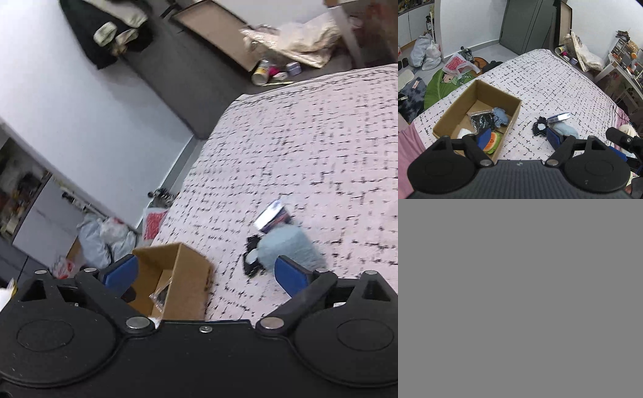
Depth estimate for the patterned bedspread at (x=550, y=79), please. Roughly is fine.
Looks like 21 in.
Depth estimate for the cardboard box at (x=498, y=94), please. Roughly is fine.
Looks like 13 in.
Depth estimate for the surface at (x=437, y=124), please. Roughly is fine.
Looks like 8 in.
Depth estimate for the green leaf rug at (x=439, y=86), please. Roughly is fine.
Looks like 34 in.
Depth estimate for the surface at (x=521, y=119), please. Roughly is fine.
Looks like 15 in.
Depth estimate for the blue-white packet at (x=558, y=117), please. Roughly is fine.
Looks like 13 in.
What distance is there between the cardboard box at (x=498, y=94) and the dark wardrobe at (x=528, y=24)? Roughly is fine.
50 in
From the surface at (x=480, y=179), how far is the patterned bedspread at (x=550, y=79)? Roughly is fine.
Around 22 in.
